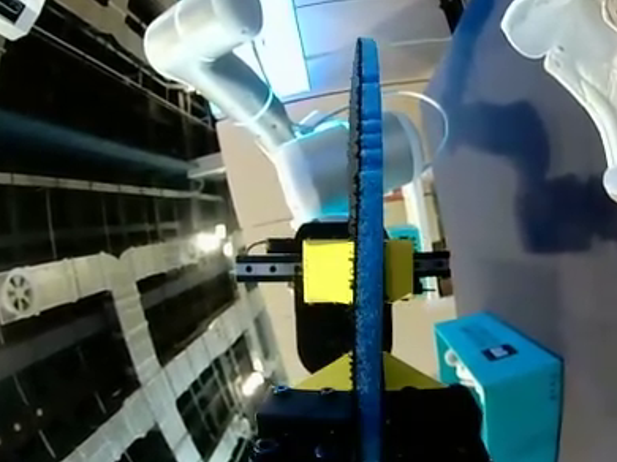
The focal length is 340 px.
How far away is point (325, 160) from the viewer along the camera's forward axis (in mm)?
383

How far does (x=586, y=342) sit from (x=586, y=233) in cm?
15.3

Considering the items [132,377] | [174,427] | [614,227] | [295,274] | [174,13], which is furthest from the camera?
[174,427]

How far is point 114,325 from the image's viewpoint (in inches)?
175.01

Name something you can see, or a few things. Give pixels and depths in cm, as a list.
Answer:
- thin blue strip (369, 236): 8.2 cm

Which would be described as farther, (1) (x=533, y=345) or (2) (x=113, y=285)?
(2) (x=113, y=285)

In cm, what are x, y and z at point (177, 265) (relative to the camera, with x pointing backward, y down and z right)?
(-612.2, 64.8, -254.6)

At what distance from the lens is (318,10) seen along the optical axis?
6.856 ft

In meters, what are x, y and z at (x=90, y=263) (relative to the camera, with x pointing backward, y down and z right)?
(-4.207, 0.477, -3.278)

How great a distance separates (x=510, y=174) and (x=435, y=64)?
1937mm

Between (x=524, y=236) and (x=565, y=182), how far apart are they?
166mm

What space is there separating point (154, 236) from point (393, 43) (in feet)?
16.764

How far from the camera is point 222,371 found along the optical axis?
684.6 cm

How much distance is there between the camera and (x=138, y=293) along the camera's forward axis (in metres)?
5.042

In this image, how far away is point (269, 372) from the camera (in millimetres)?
7679

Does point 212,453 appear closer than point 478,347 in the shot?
No

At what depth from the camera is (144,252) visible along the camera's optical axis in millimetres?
5345

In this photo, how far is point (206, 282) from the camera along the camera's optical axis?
687.0 centimetres
